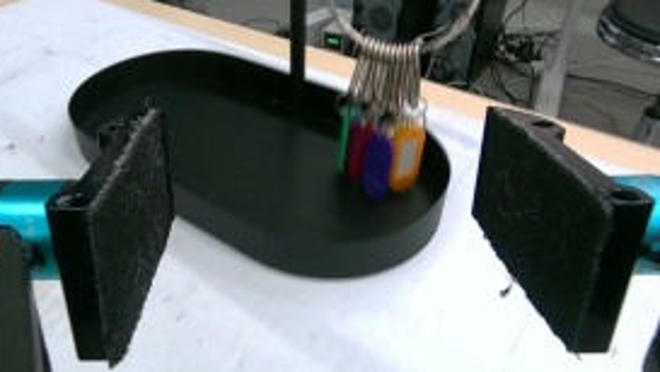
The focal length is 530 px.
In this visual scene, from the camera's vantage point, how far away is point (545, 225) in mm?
94

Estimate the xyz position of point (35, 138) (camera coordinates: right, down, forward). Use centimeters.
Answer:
(-23.1, -3.7, 39.0)

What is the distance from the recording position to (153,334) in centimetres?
26.0

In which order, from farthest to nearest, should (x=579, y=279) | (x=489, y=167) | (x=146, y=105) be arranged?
(x=146, y=105) > (x=489, y=167) > (x=579, y=279)

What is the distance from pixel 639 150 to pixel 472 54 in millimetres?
1417

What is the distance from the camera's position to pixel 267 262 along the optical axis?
0.974 ft

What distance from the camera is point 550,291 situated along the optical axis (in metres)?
0.093

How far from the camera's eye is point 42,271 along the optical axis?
8.2cm

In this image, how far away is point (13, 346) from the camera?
0.172ft

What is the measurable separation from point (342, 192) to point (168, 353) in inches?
6.11

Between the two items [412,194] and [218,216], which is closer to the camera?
[218,216]

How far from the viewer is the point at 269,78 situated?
0.432 m

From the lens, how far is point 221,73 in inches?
18.04

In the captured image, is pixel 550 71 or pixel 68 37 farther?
pixel 550 71

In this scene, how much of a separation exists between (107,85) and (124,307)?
388mm

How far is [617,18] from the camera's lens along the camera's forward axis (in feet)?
3.187

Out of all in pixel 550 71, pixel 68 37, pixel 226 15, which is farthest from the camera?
pixel 226 15

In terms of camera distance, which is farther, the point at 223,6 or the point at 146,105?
the point at 223,6

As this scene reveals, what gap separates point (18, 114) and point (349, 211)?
293mm

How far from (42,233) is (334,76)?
1.452 ft

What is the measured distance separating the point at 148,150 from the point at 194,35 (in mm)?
497

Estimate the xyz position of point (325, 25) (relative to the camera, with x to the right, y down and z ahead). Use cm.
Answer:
(-2.1, -57.8, 188.2)

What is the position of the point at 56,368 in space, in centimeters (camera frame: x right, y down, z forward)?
(-13.1, 8.8, 24.2)
